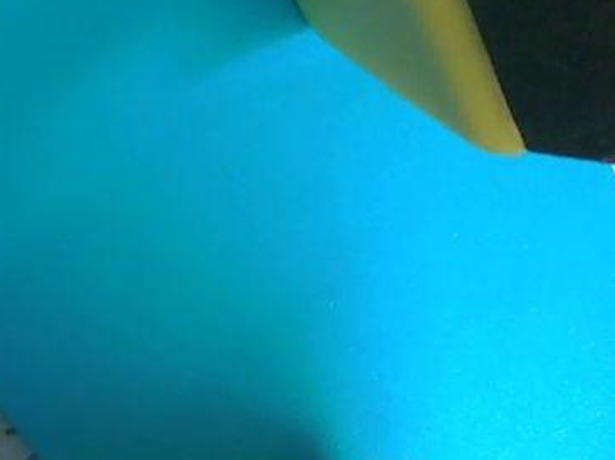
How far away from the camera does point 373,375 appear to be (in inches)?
3.73

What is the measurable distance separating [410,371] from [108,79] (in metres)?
0.059

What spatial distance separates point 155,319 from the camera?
80 mm

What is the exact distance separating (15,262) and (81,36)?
0.085 feet

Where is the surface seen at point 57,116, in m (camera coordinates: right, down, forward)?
(-0.027, -0.012, 0.073)

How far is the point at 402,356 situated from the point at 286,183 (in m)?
0.032

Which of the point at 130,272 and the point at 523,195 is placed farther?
the point at 523,195

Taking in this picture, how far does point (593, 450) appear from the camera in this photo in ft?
0.380

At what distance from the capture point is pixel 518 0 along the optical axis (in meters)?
0.049

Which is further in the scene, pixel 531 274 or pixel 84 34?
pixel 531 274

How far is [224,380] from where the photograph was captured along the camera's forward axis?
0.085 m

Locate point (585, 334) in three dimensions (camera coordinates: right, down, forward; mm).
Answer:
(49, 19, 113)

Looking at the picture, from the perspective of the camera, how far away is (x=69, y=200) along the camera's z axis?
0.074 metres

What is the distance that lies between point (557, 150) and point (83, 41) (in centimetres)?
5.1

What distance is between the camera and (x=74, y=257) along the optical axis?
0.075m

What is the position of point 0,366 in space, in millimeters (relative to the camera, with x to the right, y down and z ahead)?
(-34, 15, 73)

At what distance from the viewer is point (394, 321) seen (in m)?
0.096

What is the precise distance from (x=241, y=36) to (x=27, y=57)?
0.99 inches

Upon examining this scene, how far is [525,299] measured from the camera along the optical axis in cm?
10.7

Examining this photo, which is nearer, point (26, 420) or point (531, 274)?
point (26, 420)
